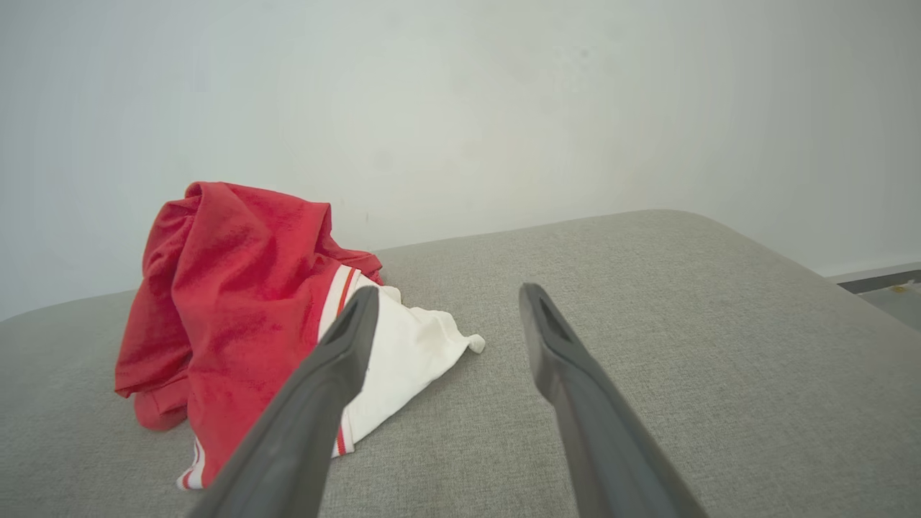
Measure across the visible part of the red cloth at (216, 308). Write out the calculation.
Real size ≈ 19.7 cm
Endpoints: (134, 405), (309, 202)
Size in the image = √((309 − 134)² + (405 − 202)²) = 268 px
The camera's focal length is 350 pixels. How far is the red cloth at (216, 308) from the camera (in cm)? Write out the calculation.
Depth = focal length × real size ÷ size in the image = 350 × 19.7 ÷ 268 = 25.7 cm
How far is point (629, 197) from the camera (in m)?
0.635
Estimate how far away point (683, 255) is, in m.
0.361
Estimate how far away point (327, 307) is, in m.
0.261
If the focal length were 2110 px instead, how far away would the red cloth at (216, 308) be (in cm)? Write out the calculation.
Depth = focal length × real size ÷ size in the image = 2110 × 19.7 ÷ 268 = 155.1 cm
